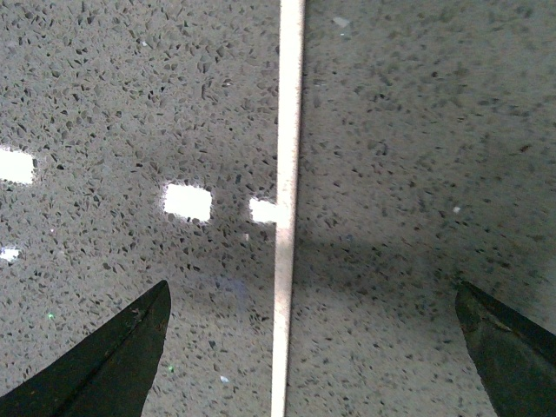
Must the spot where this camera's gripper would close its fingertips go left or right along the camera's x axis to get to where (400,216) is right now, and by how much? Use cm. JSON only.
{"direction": "right", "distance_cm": 3.4}

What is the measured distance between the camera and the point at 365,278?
0.12m

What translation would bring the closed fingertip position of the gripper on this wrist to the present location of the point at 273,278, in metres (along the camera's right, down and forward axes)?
(-0.010, 0.002, 0.028)

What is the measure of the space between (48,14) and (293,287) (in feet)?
0.41

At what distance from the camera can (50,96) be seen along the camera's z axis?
12.2 centimetres

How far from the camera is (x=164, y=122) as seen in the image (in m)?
0.12

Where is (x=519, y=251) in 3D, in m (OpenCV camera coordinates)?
(0.082, 0.013, 0.116)

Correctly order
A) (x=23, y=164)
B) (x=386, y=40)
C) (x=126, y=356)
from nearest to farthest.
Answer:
1. (x=126, y=356)
2. (x=386, y=40)
3. (x=23, y=164)

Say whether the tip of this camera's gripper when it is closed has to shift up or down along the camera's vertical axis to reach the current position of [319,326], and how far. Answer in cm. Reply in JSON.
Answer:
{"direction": "down", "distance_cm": 2.1}

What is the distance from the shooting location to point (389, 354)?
0.13 m

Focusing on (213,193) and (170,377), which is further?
(170,377)

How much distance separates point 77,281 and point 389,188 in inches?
4.98

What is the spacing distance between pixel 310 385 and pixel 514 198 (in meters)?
0.10

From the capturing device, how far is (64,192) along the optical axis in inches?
5.13

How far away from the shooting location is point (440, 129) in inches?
4.32

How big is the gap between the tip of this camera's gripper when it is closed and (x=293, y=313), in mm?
35

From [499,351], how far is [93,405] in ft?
0.29

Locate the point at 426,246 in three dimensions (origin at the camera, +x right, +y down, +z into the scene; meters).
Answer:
(0.051, 0.012, 0.119)

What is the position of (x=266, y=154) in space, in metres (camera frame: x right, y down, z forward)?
(-0.004, -0.020, 0.118)

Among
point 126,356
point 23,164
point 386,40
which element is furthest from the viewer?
point 23,164

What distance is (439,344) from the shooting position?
0.420ft

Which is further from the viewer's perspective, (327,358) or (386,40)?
(327,358)

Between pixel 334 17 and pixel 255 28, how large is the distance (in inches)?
0.96

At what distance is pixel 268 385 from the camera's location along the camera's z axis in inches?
5.55

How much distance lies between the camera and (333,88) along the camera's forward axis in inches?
4.34

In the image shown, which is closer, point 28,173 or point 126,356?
point 126,356

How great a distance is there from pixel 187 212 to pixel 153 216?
14 millimetres
